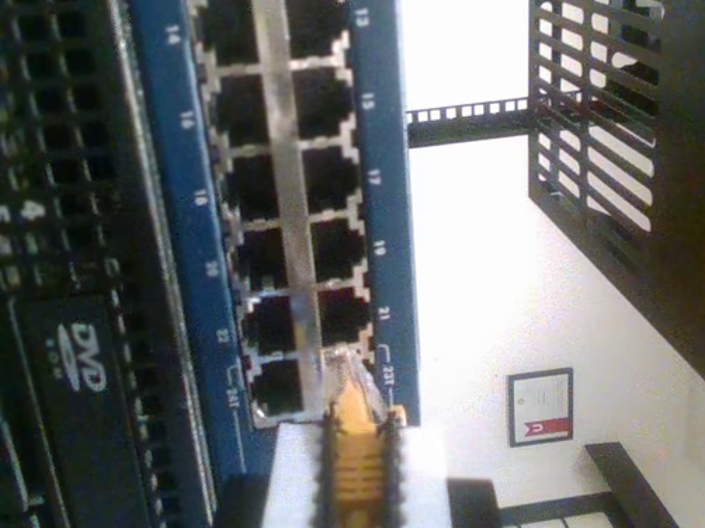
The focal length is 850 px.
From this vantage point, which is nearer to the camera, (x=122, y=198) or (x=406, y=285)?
(x=122, y=198)

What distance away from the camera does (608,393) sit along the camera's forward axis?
3349mm

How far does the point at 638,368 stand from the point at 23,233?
3.393 meters

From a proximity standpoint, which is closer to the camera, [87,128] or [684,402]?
[87,128]

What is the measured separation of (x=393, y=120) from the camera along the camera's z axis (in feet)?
0.496

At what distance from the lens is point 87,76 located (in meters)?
0.132

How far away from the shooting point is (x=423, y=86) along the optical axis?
8.969 ft

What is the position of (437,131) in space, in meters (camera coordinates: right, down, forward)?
(0.086, -0.134, 0.863)

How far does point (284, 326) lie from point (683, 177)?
0.902ft

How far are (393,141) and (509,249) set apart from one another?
2846 millimetres

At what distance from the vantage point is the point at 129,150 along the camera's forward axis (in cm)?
13.7

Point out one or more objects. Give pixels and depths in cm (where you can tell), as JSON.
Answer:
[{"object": "blue switch", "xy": [163, 82], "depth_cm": 14.2}, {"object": "orange-yellow cable", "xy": [354, 451]}]

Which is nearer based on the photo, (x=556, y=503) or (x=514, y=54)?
(x=514, y=54)

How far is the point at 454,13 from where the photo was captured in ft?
8.626

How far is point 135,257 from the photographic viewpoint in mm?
144

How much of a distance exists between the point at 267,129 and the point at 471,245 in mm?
2804

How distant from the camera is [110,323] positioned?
0.147 meters

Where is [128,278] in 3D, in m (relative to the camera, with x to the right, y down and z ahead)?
(-0.038, 0.002, 0.145)
